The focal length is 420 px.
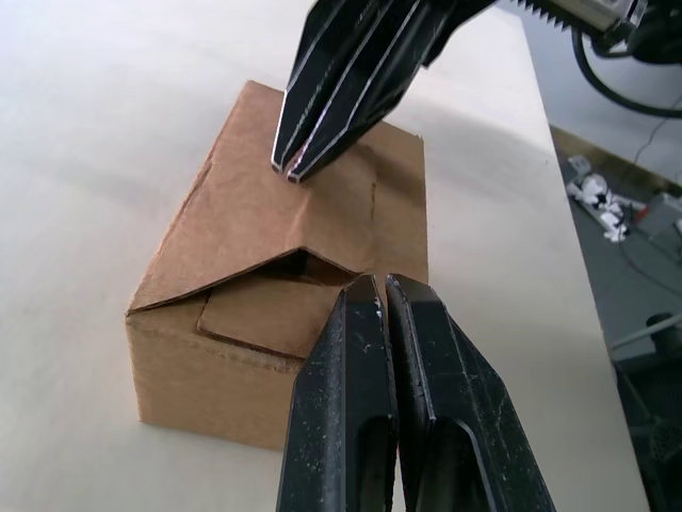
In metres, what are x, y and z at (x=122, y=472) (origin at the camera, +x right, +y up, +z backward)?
(-0.060, -0.060, -0.114)

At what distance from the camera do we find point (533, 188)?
27.4 centimetres

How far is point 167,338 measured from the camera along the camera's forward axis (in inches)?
3.54

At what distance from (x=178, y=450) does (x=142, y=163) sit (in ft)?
0.408

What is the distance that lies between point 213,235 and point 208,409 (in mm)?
48

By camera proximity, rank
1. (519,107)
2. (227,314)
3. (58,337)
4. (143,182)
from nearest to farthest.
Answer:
1. (227,314)
2. (58,337)
3. (143,182)
4. (519,107)

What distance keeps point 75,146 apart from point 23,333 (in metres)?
0.089

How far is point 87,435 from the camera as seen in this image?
117 millimetres

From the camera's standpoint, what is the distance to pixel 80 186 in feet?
0.556

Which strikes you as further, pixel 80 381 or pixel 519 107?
pixel 519 107

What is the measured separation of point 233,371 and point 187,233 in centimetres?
3.4

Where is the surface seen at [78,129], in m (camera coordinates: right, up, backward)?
(-0.117, 0.055, -0.187)

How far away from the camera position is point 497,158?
284 mm

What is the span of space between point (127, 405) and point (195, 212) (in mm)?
67

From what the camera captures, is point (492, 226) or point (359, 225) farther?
point (492, 226)

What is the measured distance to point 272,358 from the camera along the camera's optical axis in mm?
93

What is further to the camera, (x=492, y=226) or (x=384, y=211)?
(x=492, y=226)

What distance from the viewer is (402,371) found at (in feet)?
0.226

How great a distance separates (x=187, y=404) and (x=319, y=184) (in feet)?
0.224

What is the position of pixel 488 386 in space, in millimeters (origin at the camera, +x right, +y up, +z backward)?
(23, -20, -63)

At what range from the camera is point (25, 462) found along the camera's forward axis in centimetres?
10.9

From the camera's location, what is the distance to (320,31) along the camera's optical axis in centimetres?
11.4

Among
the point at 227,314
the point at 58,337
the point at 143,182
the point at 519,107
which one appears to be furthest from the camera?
the point at 519,107
